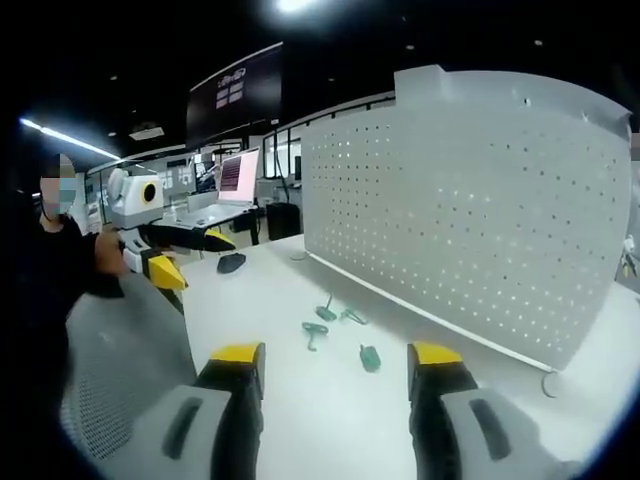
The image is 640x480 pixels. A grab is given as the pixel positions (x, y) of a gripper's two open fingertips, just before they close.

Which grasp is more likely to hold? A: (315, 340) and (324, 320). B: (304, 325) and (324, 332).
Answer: A

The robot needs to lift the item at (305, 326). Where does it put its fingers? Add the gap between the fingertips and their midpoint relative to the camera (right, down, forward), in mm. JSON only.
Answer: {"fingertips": [[311, 340], [319, 319]], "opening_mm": 53, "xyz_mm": [-28, 139, 333]}

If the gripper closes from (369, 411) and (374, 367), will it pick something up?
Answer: No

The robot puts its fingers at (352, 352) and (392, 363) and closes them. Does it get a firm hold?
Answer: No

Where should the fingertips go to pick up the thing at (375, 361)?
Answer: [[365, 340], [378, 378]]

